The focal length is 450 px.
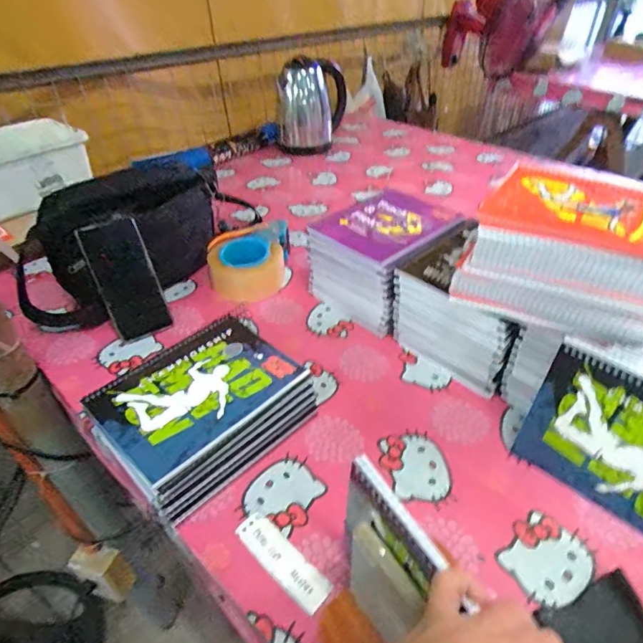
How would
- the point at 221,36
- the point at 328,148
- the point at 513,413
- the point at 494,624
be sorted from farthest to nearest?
1. the point at 221,36
2. the point at 328,148
3. the point at 513,413
4. the point at 494,624

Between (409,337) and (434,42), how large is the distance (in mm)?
1623

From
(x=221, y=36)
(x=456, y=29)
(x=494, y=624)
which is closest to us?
(x=494, y=624)

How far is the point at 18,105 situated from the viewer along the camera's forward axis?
99.1cm

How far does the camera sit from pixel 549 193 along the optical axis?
48.3cm

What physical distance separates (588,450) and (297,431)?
0.306m

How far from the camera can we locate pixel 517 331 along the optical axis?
0.502m

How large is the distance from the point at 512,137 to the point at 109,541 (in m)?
2.635

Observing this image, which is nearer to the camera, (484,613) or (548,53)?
(484,613)

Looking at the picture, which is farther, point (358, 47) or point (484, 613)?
point (358, 47)

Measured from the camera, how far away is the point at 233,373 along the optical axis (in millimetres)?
514

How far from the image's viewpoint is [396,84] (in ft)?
5.421

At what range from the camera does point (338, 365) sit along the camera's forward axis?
611 millimetres

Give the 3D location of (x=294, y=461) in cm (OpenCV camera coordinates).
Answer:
(-2.9, 15.5, 49.4)

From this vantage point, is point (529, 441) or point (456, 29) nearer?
point (529, 441)

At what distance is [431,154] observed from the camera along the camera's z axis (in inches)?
47.59

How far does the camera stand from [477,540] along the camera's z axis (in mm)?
423

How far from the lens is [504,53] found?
66.43 inches

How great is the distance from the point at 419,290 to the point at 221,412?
0.285 m

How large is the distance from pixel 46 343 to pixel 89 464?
0.679 ft

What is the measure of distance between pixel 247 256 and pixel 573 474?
55.5cm

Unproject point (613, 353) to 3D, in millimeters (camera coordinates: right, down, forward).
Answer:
(272, 29, 410)

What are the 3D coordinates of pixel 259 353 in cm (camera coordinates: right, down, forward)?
(-7.3, 3.8, 53.5)
